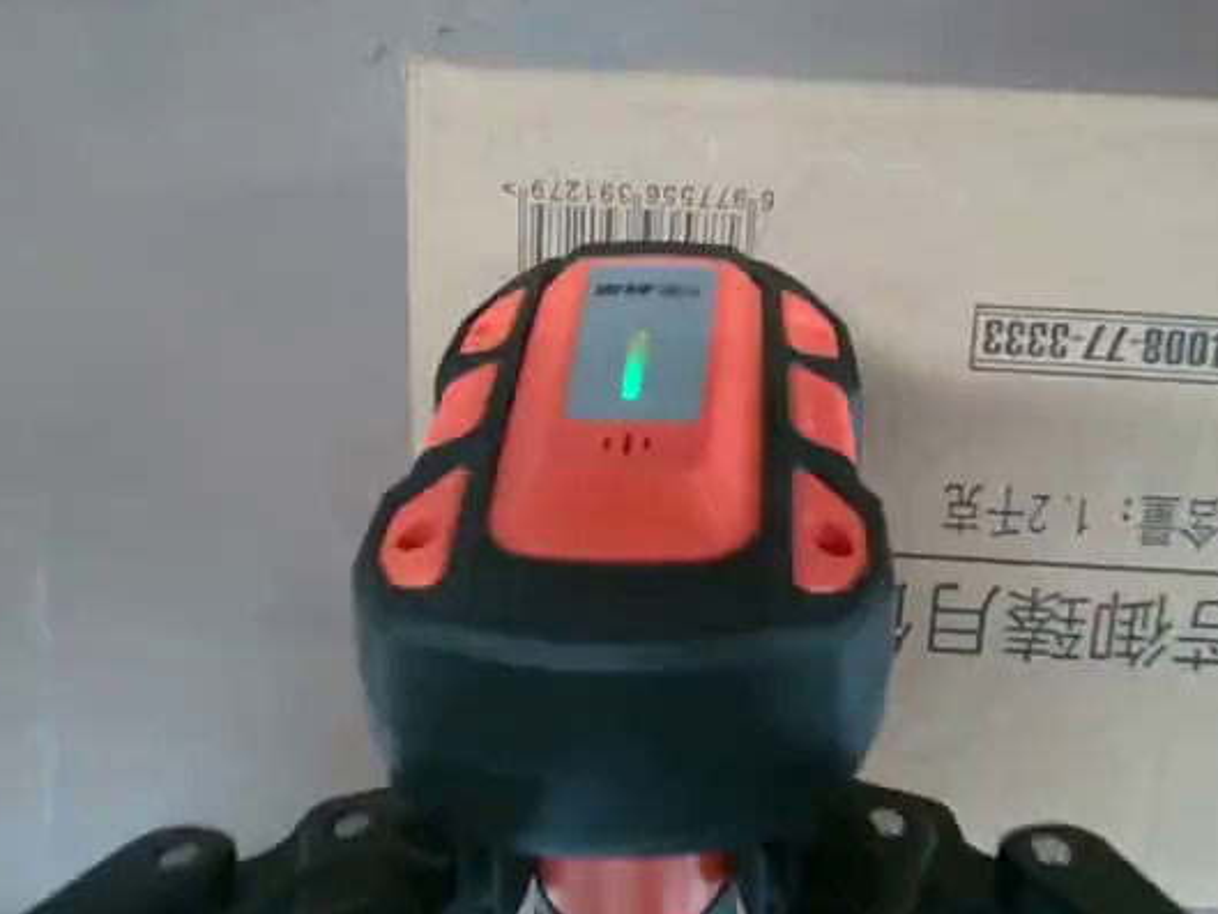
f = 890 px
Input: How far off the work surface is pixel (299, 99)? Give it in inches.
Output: 0.0 in
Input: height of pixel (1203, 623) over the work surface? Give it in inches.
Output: 9.3 in
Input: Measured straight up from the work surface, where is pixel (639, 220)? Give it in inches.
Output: 9.4 in
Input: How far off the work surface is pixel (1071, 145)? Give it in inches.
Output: 9.3 in
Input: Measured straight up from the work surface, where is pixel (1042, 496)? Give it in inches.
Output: 9.4 in
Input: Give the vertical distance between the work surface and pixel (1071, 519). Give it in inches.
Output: 9.4 in
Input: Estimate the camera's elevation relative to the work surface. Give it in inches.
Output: 17.3 in
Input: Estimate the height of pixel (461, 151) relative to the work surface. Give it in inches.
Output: 9.3 in
